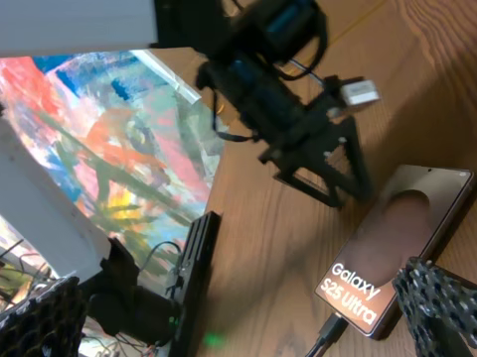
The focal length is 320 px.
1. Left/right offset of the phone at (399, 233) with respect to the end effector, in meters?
right: 0.153 m
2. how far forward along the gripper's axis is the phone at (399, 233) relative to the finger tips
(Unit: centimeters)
~17.0 cm
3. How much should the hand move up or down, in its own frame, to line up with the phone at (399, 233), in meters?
down: 0.095 m
